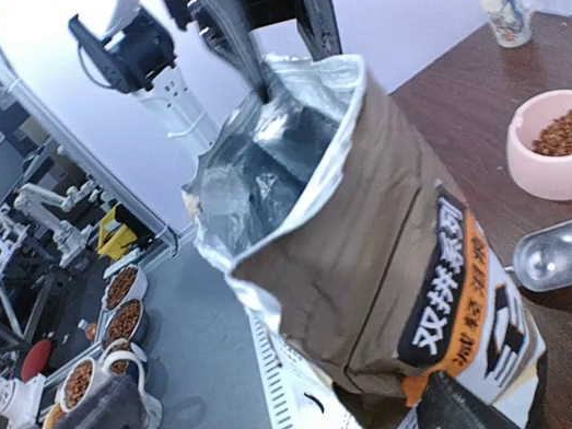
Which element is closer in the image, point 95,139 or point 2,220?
point 95,139

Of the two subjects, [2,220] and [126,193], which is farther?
[2,220]

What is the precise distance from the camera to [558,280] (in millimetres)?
282

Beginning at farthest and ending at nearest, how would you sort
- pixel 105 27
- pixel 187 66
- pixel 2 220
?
pixel 2 220 > pixel 187 66 > pixel 105 27

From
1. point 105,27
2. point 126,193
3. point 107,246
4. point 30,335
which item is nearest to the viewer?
point 105,27

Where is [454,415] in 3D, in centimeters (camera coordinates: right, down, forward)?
(4.1, 4.9, 7.5)

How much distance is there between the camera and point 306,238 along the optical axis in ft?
0.31

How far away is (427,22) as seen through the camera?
735 mm

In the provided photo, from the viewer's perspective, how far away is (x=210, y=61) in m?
0.68

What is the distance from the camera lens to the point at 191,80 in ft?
2.28

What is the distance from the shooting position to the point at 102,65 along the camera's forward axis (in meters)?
0.40

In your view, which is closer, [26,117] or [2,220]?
[26,117]

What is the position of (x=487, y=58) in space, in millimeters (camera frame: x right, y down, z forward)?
(402, -304, 618)

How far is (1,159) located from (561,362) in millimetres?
4218

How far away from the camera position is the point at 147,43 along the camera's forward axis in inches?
16.34

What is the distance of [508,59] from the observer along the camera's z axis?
57.5cm

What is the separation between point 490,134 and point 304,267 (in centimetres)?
52.1

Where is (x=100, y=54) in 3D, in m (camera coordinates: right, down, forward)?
(-0.226, -0.194, 0.383)

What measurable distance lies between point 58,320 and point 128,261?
2.83 metres

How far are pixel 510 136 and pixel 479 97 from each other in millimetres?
193

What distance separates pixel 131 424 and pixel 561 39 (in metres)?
0.81

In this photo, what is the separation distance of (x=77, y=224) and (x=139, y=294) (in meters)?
0.79

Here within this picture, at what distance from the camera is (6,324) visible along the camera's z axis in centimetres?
281.3
